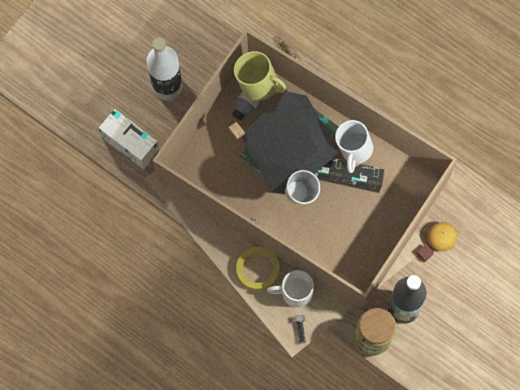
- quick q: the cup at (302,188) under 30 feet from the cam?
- yes
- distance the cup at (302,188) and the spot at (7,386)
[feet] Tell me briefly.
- Somewhere around 5 feet.
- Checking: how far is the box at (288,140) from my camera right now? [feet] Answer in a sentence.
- It's about 13 feet away.
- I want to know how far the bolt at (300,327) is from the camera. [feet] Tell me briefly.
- 13 feet.
